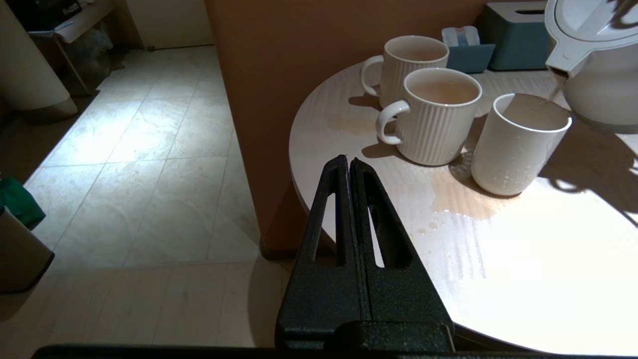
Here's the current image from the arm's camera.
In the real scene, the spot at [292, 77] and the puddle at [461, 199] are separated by 48.4 cm, point to point.
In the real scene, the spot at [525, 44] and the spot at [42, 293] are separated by 162.3 cm, point to point.
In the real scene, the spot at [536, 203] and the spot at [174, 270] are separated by 117.1 cm, point to point.
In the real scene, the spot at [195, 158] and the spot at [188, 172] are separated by 10.1 cm, point to point.
